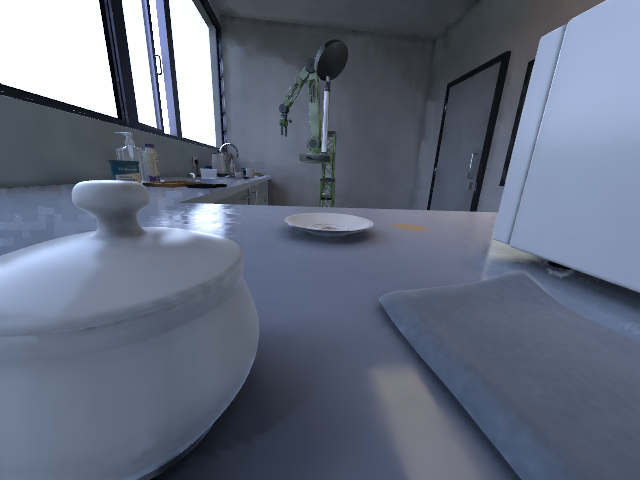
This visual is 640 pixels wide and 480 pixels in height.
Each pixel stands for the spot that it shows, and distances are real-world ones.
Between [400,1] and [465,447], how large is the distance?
12.753ft

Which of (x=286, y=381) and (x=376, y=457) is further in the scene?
(x=286, y=381)

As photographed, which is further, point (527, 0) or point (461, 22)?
point (461, 22)

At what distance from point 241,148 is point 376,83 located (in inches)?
84.90

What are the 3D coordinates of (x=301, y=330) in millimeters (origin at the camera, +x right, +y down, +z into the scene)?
(-12, 59, 160)

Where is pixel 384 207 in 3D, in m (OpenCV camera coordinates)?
(1.061, -0.535, 4.053)

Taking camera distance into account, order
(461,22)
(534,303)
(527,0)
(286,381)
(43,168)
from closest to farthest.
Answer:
(286,381) < (534,303) < (43,168) < (527,0) < (461,22)

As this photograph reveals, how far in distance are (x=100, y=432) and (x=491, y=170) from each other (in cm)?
308.4

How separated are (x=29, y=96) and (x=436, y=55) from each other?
13.936 feet

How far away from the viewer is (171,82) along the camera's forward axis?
1.907 metres

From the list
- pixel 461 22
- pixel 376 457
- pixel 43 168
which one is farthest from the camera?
pixel 461 22

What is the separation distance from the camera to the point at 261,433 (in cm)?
9.7

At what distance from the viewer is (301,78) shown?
2374 mm

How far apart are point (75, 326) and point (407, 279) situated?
239mm

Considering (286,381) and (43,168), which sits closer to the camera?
(286,381)

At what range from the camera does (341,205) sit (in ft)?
13.016

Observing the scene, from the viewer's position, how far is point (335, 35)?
130.83 inches

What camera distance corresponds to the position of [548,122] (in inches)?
11.19

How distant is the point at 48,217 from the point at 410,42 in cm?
441.2

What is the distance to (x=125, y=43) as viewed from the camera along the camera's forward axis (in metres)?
1.377

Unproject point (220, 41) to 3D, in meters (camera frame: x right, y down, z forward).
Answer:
(-1.274, -2.542, 3.156)

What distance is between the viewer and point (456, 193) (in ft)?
9.666

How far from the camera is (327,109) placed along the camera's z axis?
7.372ft
